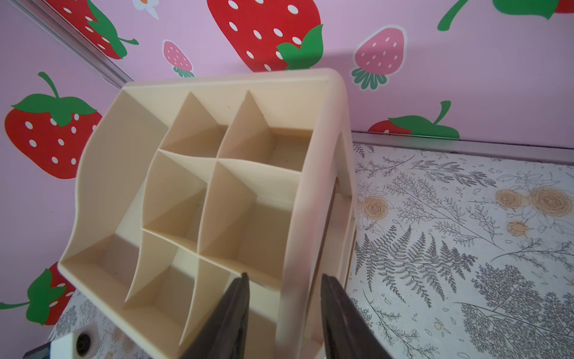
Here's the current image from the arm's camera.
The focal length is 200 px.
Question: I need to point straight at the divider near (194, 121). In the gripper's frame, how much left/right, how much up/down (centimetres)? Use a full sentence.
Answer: Aligning the claw with the divider near (194, 121) in the gripper frame takes 7.4 cm to the left and 5.1 cm up.

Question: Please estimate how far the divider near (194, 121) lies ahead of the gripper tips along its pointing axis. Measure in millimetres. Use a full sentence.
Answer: Measured along the approach axis, the fingertips are short of the divider near (194, 121) by 103 mm.

